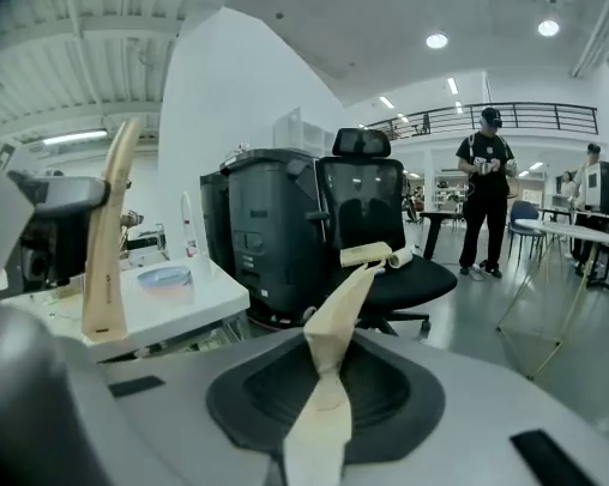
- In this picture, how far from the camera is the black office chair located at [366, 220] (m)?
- 0.958 meters
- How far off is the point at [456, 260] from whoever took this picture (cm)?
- 177.5 centimeters
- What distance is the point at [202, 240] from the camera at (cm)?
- 108.4 centimeters
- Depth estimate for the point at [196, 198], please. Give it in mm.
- 1035 millimeters
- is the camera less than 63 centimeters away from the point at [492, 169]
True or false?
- false
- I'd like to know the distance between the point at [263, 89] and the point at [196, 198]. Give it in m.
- 1.905 meters
